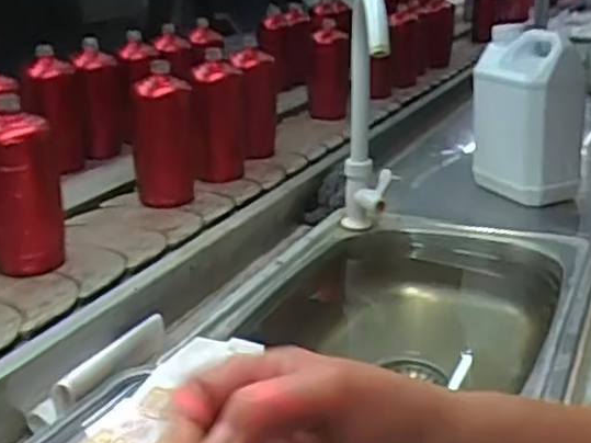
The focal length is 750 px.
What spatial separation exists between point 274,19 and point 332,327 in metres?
1.054

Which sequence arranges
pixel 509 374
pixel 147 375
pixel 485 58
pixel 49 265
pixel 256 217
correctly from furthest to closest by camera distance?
pixel 509 374
pixel 485 58
pixel 256 217
pixel 49 265
pixel 147 375

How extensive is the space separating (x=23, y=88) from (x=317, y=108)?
797mm

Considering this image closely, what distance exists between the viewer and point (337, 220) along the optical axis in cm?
101.5

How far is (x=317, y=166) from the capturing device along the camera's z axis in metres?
1.204

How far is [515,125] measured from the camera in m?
1.055

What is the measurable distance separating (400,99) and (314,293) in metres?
0.767

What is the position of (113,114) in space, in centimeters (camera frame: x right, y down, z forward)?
(-27.6, -16.2, 114.6)

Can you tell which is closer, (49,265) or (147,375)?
(147,375)

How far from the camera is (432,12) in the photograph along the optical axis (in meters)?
2.181

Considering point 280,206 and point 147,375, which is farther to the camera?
point 280,206

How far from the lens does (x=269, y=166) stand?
3.926 ft

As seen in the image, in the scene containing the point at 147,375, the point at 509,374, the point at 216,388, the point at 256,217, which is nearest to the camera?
the point at 216,388

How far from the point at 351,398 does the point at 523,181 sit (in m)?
0.926

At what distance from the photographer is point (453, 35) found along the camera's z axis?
2.756 metres

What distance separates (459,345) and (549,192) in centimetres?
25.1

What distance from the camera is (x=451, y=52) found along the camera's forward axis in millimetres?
2752

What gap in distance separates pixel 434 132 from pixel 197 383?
1.480 metres

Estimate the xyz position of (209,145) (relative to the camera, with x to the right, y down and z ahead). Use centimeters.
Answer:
(-13.0, -11.6, 114.8)

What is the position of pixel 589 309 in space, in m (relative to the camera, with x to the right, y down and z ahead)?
(0.296, 0.089, 0.755)

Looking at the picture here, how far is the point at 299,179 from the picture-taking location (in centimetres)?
112.4

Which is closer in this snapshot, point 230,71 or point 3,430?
point 3,430

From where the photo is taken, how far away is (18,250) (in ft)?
2.671
